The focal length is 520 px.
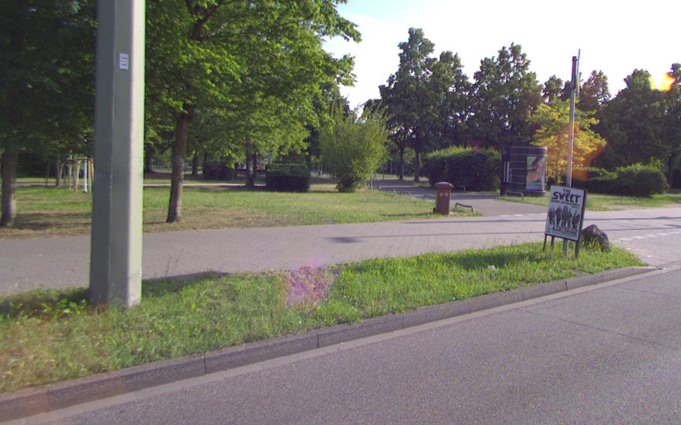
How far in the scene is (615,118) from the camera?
49759mm

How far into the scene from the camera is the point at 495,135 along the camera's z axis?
152 feet

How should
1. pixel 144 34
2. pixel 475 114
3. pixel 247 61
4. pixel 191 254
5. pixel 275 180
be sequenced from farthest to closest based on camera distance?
pixel 475 114 > pixel 275 180 > pixel 247 61 > pixel 191 254 > pixel 144 34

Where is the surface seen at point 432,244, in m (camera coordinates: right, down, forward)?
(1.67, 0.56, 9.39)

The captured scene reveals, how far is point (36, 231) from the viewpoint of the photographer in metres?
9.56

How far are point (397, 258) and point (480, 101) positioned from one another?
174 feet

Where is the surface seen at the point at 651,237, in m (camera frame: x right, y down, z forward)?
(7.37, 0.58, 11.70)

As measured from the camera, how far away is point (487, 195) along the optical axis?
26882mm

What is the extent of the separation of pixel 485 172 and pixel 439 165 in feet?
15.7

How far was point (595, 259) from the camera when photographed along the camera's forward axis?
27.8 ft

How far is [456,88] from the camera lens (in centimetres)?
5223

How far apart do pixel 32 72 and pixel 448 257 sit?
23.2ft

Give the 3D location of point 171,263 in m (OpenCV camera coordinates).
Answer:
(-2.17, 0.63, 7.15)

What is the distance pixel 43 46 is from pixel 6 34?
5.12 ft

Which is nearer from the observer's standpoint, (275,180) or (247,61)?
(247,61)

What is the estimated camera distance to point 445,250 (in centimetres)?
847

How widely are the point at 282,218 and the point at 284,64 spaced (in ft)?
12.2

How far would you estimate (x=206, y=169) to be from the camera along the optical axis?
41.2m

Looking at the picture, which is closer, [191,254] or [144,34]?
[144,34]

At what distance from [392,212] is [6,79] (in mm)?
9176

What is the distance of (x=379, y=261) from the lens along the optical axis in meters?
7.40

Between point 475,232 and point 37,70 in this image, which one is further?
point 475,232

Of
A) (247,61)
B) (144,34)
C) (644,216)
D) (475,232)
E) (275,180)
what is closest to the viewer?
(144,34)
